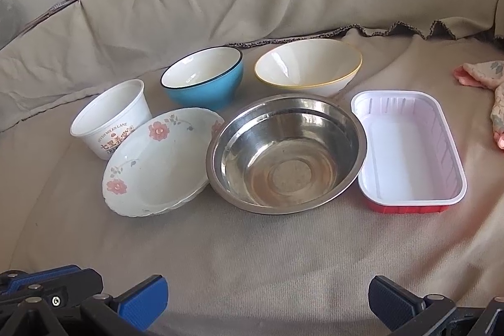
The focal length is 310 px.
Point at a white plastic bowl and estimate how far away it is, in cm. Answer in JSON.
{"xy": [310, 66], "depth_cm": 45.1}
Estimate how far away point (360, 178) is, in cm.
29.8
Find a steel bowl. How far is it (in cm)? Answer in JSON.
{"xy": [292, 152], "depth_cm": 38.8}
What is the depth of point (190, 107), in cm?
46.4
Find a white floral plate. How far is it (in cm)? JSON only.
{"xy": [156, 170], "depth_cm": 42.4}
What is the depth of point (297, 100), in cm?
36.2
